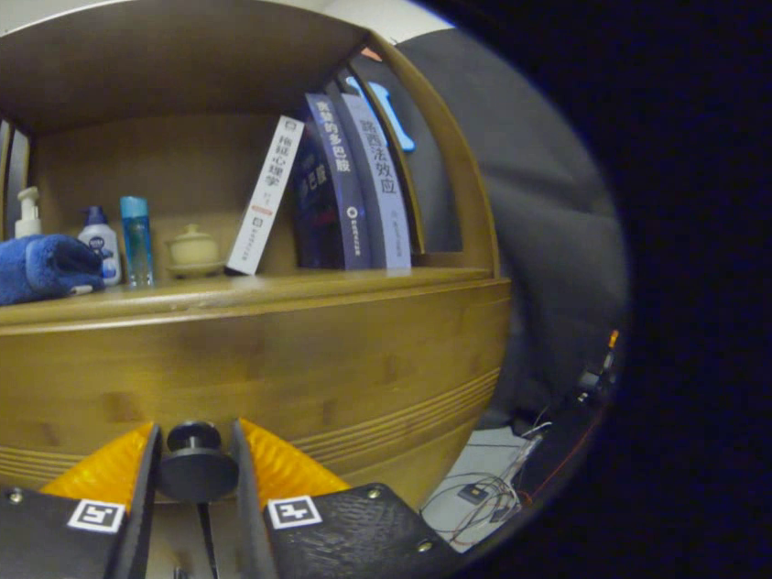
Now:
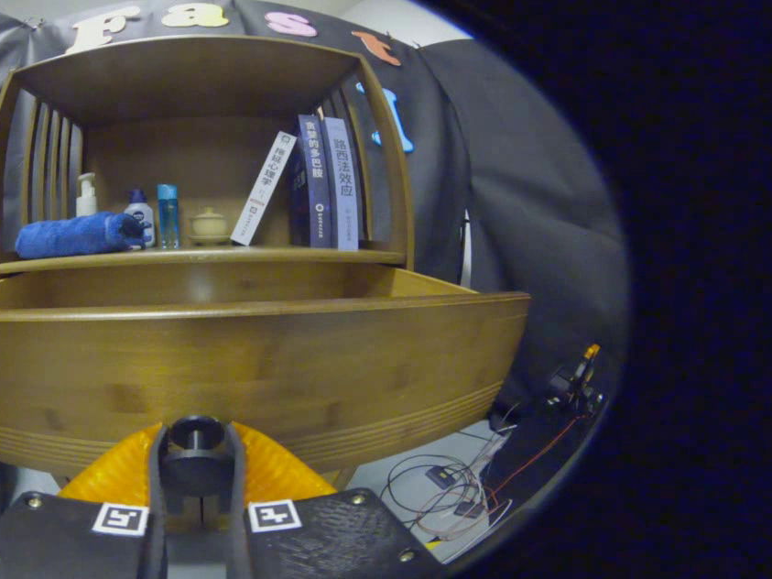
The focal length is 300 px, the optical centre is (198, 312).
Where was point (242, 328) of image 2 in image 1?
moved
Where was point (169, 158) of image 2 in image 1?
[140, 167]
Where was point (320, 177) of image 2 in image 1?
[347, 170]
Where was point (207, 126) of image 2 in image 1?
[182, 126]
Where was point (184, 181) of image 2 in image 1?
[158, 195]
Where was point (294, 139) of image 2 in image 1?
[302, 126]
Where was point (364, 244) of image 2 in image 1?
[416, 260]
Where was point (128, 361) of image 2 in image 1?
moved
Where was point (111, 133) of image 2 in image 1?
[65, 141]
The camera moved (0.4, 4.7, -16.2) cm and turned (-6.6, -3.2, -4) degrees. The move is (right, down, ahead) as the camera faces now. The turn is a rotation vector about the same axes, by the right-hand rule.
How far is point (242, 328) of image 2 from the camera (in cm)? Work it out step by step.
Same point in image 1: it moved, so can't triangulate
Depth by eye ≈ 13.9 cm
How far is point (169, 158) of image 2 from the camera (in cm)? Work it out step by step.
Same point in image 1: (140, 167)
Lens distortion: too large to triangulate
Depth by eye ≈ 59.5 cm
